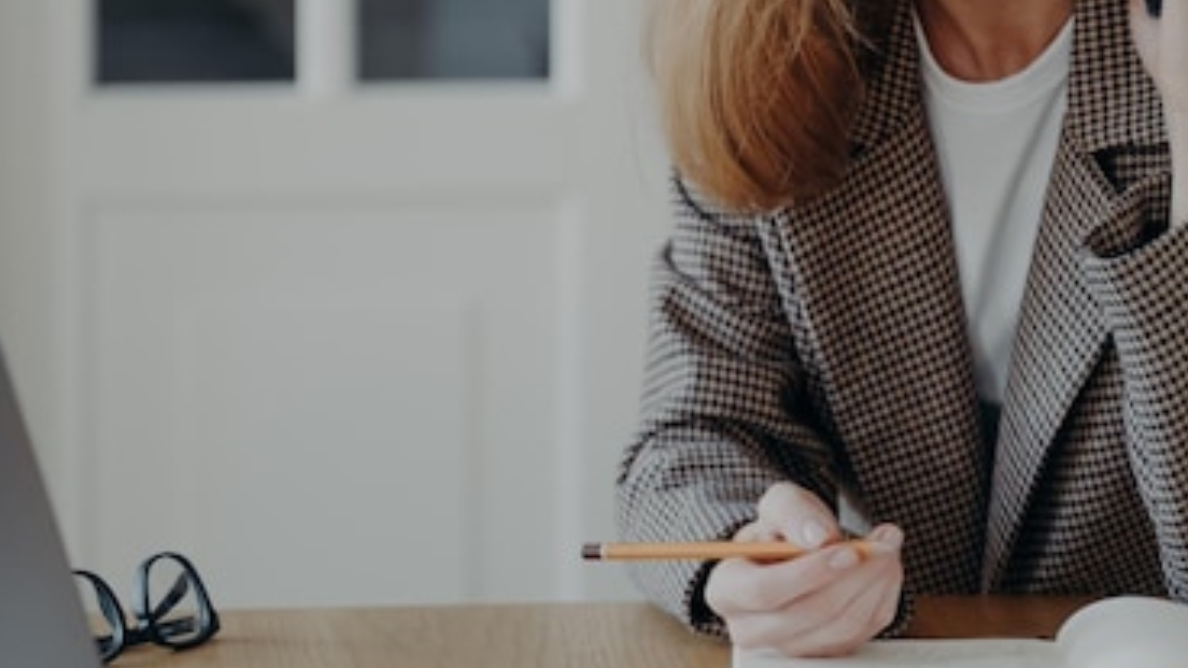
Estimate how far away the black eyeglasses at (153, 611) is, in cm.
161.3
